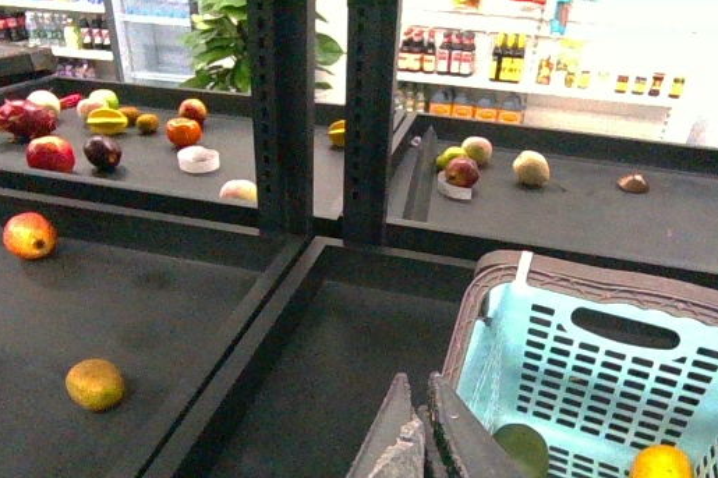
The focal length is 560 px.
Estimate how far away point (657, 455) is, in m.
0.570
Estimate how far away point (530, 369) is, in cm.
63.1
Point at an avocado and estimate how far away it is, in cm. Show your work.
Location: (524, 452)
Edges: (506, 423), (547, 472)
Apparent span = √((547 - 506)² + (472 - 423)²) = 64 px
Actual span ≈ 6.2 cm
Distance = focal length × actual span / apparent span = 560 × 6.2 / 64 = 54.2 cm
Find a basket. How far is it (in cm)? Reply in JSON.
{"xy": [580, 378], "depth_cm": 61.0}
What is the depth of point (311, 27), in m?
0.803
